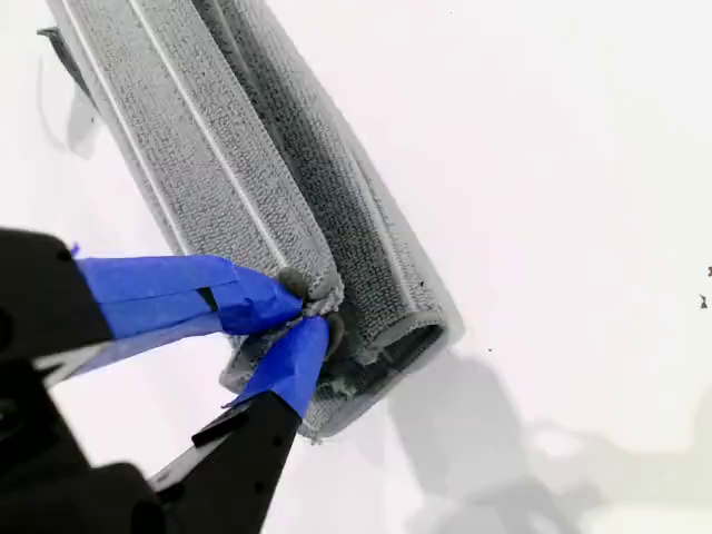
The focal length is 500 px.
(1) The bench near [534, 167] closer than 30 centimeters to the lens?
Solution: yep
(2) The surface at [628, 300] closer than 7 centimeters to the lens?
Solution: nope
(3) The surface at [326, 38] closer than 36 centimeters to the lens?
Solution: yep
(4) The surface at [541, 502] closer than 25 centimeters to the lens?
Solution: yep
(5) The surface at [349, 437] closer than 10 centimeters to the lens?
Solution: nope
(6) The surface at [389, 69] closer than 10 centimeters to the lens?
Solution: nope
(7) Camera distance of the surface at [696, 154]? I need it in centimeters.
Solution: 13.4 centimeters
